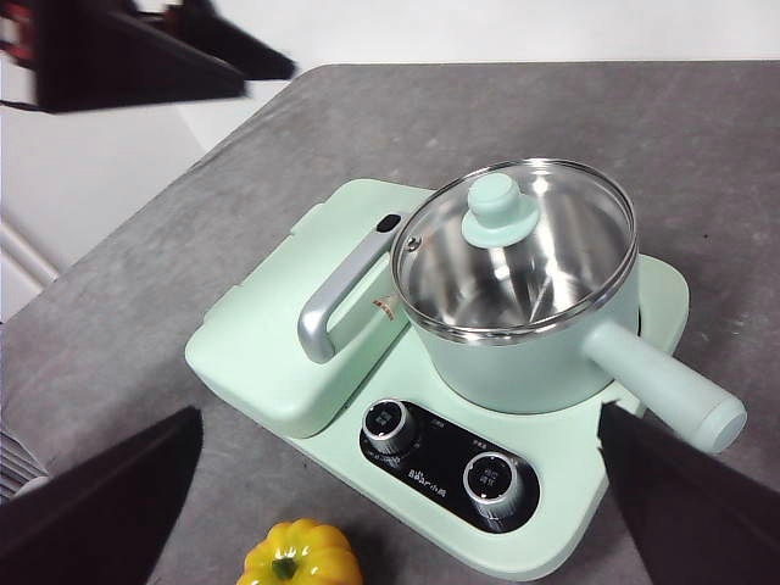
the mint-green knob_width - 4.3 cm.
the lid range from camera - 32.7 cm.
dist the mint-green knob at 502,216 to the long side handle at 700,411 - 14.4 cm.
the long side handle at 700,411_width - 2.7 cm.
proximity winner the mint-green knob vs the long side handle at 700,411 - The long side handle.
